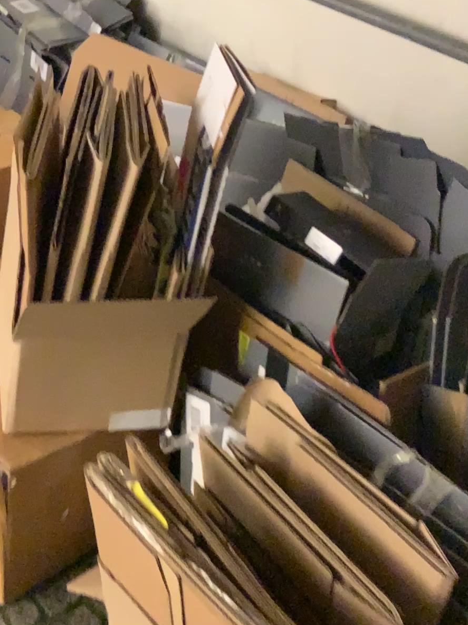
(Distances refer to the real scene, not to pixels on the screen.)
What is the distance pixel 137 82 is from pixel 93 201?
1.16 feet

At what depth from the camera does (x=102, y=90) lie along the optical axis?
52.6 inches

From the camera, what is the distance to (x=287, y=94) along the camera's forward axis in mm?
2074

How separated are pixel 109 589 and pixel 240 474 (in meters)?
0.27

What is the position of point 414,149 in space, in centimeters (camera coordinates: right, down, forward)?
(32, -29, 151)

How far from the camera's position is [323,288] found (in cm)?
139

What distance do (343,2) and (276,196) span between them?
0.60 meters

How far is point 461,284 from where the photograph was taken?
1331mm

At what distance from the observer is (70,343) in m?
1.29

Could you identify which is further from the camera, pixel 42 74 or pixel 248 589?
pixel 42 74

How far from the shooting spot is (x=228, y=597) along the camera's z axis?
0.95 metres

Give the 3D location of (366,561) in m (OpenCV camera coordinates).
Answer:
(0.19, 0.35, 1.19)

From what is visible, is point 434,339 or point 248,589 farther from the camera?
point 434,339

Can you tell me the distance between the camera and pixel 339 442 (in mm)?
1286

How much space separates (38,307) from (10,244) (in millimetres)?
193

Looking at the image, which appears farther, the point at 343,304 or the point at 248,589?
the point at 343,304

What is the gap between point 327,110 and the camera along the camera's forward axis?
1.95 metres

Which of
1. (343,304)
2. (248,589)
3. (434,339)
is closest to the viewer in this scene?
(248,589)

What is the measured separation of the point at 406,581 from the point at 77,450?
590mm

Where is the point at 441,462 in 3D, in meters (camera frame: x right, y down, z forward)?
(0.35, 0.25, 1.43)

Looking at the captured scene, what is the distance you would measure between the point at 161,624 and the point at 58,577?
0.53 m

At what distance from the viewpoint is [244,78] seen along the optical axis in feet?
4.04

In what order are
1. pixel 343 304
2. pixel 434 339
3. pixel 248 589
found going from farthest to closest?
pixel 434 339, pixel 343 304, pixel 248 589
